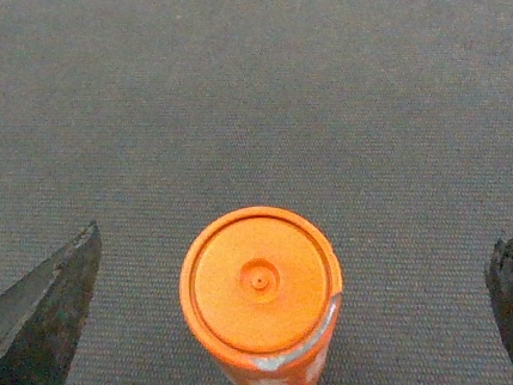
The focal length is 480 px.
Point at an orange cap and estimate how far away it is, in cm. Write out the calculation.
Position in the image: (261, 304)
Opposite edges: (207, 350), (332, 248)
Span in pixels = √((332 - 207)² + (350 - 248)²) = 161 px
True span ≈ 4.4 cm
Distance = focal length × true span / span in pixels = 480 × 4.4 / 161 = 13.1 cm
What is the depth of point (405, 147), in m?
0.25
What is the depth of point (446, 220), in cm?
22.6
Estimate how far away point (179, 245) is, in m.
0.23
